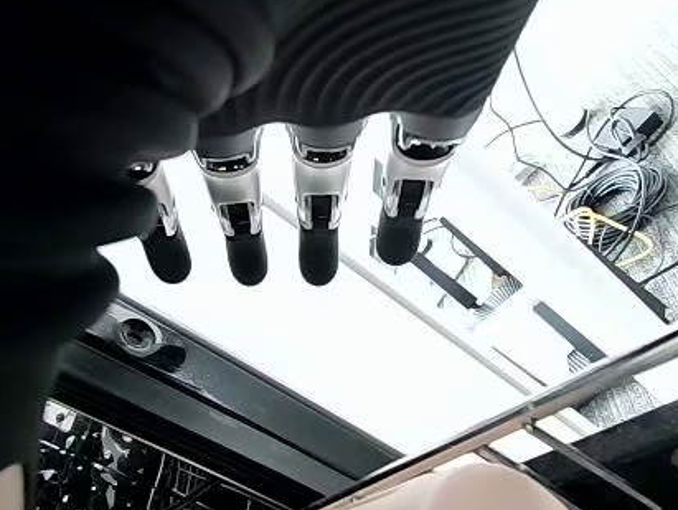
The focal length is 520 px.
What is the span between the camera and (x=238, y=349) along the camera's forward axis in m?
0.167

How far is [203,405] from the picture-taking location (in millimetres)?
148

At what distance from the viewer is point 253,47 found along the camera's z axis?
67 millimetres

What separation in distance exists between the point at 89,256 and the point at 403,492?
0.178 feet

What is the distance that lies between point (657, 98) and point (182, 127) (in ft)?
3.815

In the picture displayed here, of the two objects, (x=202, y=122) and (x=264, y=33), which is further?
(x=202, y=122)

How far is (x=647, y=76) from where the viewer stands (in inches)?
42.75

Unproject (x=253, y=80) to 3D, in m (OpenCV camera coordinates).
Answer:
(-0.012, -0.023, 0.073)

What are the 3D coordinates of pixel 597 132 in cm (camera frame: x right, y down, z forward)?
(48.2, -22.1, 107.7)

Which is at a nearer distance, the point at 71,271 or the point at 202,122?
the point at 71,271

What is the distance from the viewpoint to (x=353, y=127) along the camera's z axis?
0.108 meters

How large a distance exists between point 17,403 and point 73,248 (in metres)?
0.019

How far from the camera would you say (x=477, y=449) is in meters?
0.116

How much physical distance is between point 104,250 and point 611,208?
37.42 inches

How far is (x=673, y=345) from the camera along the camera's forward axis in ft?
0.352

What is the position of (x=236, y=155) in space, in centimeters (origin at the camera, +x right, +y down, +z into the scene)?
(-2.7, -2.5, 13.8)

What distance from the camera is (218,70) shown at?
0.208 ft

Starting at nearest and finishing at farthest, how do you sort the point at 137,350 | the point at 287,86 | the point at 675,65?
1. the point at 287,86
2. the point at 137,350
3. the point at 675,65

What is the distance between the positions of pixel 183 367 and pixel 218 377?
12 millimetres

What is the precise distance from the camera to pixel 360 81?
88 millimetres

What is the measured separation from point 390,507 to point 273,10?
0.219 ft

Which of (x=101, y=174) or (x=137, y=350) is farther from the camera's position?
(x=137, y=350)

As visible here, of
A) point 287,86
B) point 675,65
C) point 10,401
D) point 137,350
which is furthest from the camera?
point 675,65
